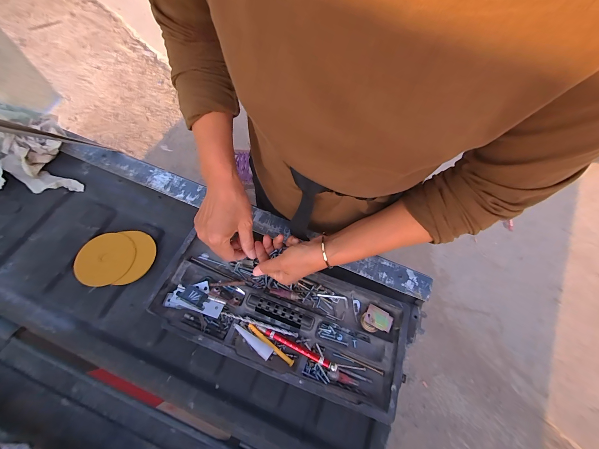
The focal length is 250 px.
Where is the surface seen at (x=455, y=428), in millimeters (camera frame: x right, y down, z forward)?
(644, 842, 1039)

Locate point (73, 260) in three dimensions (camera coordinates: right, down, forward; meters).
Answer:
(-0.429, 0.069, 0.477)

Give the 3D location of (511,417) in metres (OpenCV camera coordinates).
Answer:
(0.883, 0.803, 1.047)

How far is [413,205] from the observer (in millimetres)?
337

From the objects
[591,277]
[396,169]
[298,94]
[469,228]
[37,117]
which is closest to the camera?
[298,94]

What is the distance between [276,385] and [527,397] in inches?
51.02

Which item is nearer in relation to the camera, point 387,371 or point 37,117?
point 387,371

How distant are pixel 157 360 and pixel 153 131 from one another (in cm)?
164.2

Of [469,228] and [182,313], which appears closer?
[469,228]

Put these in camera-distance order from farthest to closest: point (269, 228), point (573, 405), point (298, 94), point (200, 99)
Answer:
point (573, 405), point (269, 228), point (200, 99), point (298, 94)

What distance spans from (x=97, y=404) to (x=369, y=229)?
535 millimetres

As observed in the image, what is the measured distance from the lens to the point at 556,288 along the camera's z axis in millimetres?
1282

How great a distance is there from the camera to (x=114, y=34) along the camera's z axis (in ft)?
6.41

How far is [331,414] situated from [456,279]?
1224 mm

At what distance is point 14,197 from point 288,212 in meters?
0.60

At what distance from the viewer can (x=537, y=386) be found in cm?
109.4

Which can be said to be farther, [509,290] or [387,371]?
[509,290]

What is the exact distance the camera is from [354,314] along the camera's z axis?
46.4 cm

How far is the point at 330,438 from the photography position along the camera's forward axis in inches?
15.24

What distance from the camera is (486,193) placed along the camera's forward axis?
11.23 inches

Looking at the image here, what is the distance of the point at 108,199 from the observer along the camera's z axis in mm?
536

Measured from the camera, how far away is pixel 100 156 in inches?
22.12

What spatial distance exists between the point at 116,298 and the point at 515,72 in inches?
23.54
